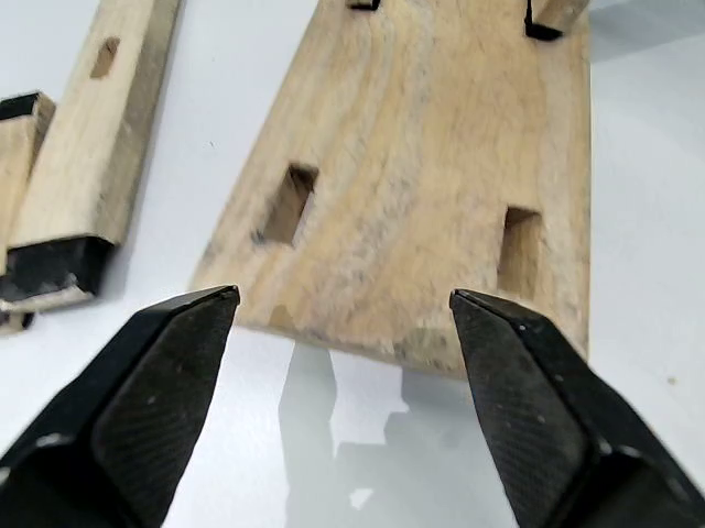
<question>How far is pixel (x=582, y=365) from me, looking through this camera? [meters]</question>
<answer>0.061 m</answer>
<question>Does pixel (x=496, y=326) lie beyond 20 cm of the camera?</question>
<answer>nope</answer>
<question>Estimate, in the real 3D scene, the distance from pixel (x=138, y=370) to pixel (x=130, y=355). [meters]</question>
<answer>0.003 m</answer>
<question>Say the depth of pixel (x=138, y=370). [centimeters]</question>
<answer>6.1 cm</answer>
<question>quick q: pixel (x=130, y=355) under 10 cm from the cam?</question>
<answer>yep</answer>
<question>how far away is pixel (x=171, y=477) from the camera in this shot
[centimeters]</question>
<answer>7.0 cm</answer>
